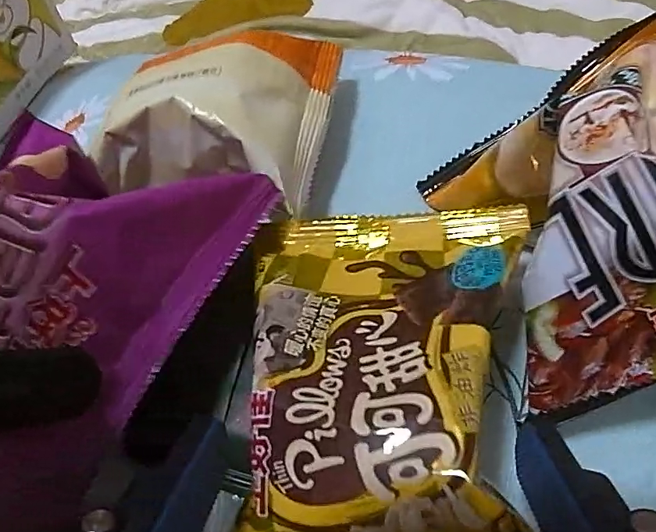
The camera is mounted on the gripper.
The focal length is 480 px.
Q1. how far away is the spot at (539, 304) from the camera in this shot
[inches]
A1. approx. 4.4 in

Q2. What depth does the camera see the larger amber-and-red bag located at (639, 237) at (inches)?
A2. approx. 3.7 in

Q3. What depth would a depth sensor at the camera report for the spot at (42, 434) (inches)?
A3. approx. 3.8 in

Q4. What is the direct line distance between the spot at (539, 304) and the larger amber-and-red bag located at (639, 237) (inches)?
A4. approx. 1.2 in

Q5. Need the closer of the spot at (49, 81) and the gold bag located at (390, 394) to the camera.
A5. the gold bag located at (390, 394)

